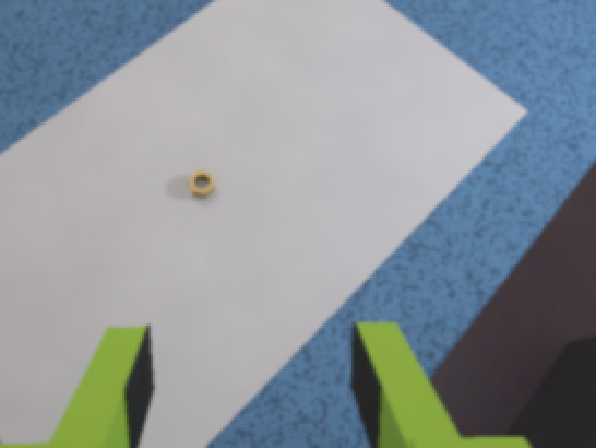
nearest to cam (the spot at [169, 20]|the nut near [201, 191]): the nut near [201, 191]
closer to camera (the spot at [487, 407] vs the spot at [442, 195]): the spot at [442, 195]
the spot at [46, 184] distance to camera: 14 inches
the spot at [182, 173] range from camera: 14 inches
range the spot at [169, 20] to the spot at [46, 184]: 6 inches
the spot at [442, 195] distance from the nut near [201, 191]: 7 inches
